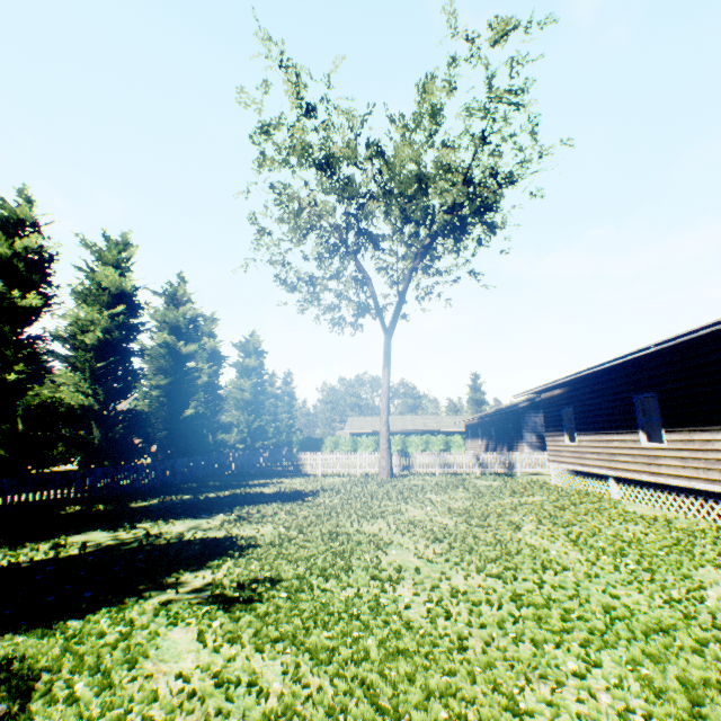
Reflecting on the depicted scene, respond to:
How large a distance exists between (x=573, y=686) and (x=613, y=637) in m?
1.07

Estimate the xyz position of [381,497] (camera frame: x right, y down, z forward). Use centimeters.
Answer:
(79, 519, 1368)

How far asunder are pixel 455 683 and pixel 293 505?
30.3 feet

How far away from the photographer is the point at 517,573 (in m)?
5.86

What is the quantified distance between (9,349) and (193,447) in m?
11.0

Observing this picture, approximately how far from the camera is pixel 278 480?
1998 cm

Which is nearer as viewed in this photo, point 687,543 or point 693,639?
point 693,639

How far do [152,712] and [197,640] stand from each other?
1.04 m

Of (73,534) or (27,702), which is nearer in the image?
(27,702)

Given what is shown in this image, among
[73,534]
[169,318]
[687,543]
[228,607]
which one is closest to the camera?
[228,607]

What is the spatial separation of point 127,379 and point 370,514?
1328cm

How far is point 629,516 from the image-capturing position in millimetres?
9570

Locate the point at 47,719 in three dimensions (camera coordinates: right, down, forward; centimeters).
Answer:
(-242, 278, 279)

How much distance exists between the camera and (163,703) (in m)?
2.98

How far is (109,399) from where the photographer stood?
16.0 metres

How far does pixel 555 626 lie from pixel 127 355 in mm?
19616

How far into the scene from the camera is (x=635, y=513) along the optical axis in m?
10.1

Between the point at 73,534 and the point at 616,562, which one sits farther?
the point at 73,534

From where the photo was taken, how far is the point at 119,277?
699 inches

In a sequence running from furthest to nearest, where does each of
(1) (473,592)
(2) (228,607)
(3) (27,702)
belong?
(1) (473,592)
(2) (228,607)
(3) (27,702)

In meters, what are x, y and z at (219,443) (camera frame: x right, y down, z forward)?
(-11.21, 6.57, 28.59)

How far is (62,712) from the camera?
2938 millimetres

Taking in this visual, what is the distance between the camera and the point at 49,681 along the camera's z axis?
3.23 metres
